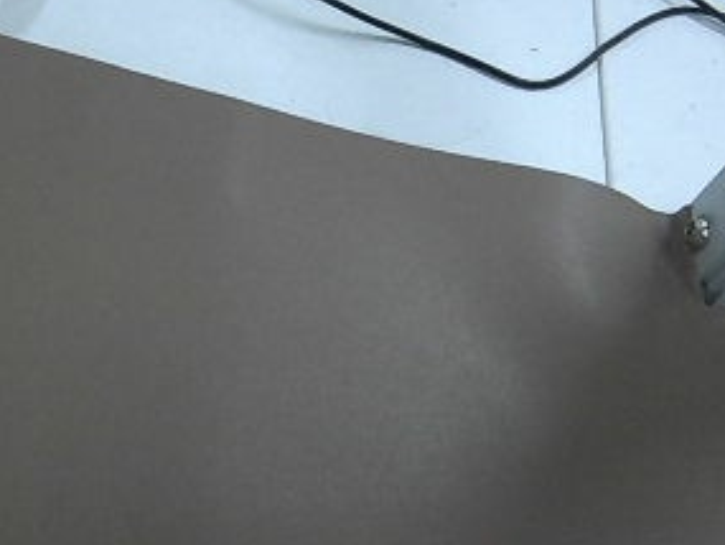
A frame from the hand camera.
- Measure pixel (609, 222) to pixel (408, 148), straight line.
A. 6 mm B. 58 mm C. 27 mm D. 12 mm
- B
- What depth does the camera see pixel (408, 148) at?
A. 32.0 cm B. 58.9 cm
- A
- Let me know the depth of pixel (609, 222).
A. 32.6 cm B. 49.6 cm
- A
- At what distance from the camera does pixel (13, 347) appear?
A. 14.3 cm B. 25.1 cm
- B
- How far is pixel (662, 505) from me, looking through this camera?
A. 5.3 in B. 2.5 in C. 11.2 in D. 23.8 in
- C
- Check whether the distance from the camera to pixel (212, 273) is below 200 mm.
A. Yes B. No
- B
